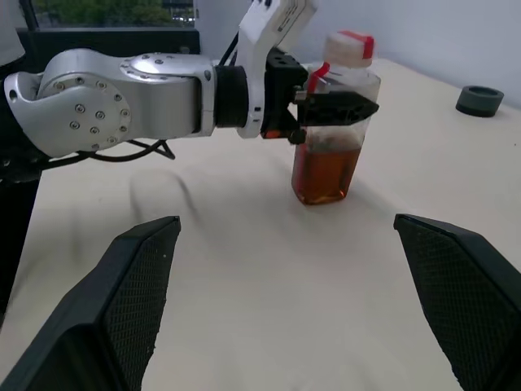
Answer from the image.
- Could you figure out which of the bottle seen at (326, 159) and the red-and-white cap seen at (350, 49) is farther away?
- I'd go with the bottle.
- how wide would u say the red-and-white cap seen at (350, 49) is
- Around 3.9cm, I'd say.
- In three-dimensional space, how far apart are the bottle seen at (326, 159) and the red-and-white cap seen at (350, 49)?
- About 9.6cm.
